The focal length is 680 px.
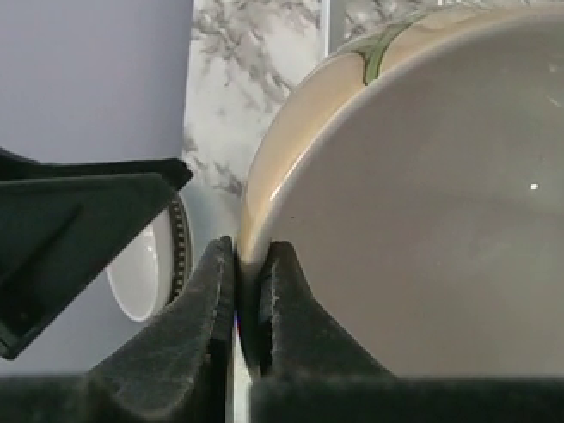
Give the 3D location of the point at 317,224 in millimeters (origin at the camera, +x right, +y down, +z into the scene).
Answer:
(8, 3, 161)

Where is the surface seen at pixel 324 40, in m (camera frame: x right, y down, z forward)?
(0.019, -0.075, 0.292)

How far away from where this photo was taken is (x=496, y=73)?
14.9 centimetres

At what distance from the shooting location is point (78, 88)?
66.8cm

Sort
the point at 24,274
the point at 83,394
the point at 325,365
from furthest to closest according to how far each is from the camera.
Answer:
the point at 24,274
the point at 325,365
the point at 83,394

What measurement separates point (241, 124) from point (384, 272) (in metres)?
0.414

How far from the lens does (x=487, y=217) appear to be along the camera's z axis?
180mm

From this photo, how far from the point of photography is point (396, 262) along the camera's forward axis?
180 millimetres

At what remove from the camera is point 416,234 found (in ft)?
0.587

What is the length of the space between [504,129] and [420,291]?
49mm

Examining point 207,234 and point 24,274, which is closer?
point 24,274

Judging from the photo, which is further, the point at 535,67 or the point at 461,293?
the point at 461,293

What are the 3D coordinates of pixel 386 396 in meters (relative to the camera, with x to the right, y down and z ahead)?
(0.005, 0.009, 0.034)

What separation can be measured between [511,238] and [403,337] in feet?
0.130

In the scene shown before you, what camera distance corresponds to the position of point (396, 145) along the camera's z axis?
162 millimetres

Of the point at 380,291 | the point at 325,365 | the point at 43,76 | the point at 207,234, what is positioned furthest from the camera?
the point at 43,76

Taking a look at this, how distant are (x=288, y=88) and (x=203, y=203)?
4.54 inches

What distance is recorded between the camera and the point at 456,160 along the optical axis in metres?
0.170

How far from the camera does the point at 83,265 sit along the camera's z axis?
0.849 feet

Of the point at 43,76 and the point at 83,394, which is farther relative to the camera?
the point at 43,76

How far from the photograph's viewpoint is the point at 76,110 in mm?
675

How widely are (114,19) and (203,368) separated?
63.4 centimetres
